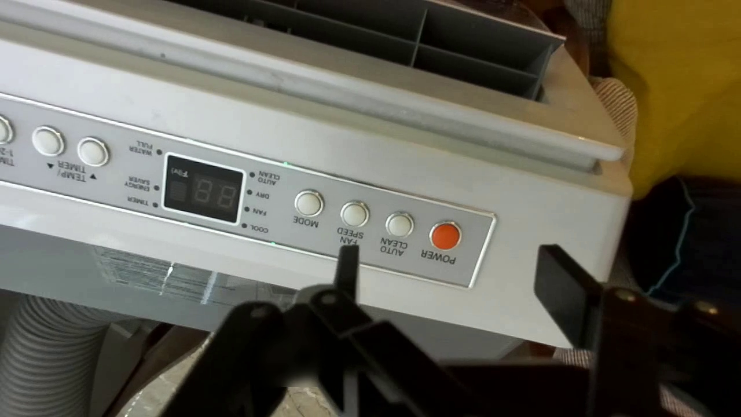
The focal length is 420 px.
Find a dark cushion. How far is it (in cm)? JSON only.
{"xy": [712, 231], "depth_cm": 48.9}
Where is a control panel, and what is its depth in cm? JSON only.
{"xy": [392, 196], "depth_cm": 23.0}
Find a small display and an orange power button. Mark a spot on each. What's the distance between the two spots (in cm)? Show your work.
Small display: pixel (202, 188), depth ≈ 22.8 cm
Orange power button: pixel (446, 237), depth ≈ 23.7 cm
Gap across the image ≈ 13.5 cm
Depth gap = 23.7 - 22.8 = 0.9 cm
Distance = √(gap across the image² + depth gap²) = √(13.5² + 0.9²) = 13.5 cm
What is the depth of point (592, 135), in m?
0.231
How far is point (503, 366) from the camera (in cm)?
9.6
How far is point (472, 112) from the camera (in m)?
0.223
